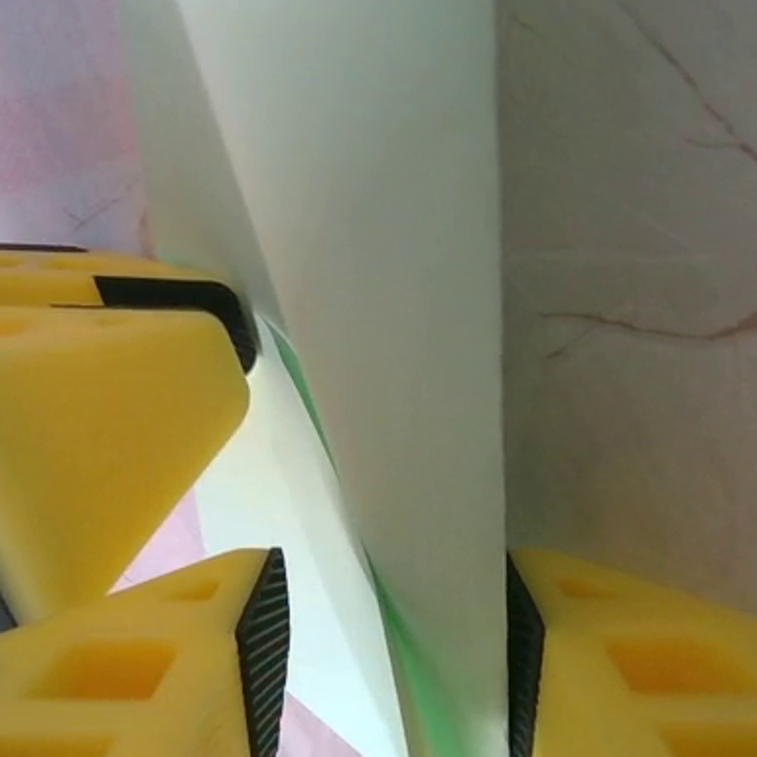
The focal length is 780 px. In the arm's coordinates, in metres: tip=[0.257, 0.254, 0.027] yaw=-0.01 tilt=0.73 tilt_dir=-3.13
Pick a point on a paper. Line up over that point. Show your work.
Paper: at (326, 24)
Going straight down, the gripper lands at: (465, 517)
Error right in the image ≈ -0.023 m
Error up in the image ≈ 0.061 m
Image right, in the arm's axes = (cos(yaw), sin(yaw)) = (cos(-0.01), sin(-0.01)) = (1.000, -0.010)
Image up, in the arm's axes = (-sin(yaw), cos(yaw)) = (0.010, 1.000)
Move = error right × image right + error up × image up = -0.023 × (1.000, -0.010) + 0.061 × (0.010, 1.000) = (-0.022, 0.061) m
New position = tip + move = (0.257, 0.254) + (-0.022, 0.061) = (0.235, 0.315) m
Distance to move = √((-0.022)² + 0.061²) = 0.065 m
Lined up before moving (within 0.02 m)? 0.065 ≥ 0.02, so no
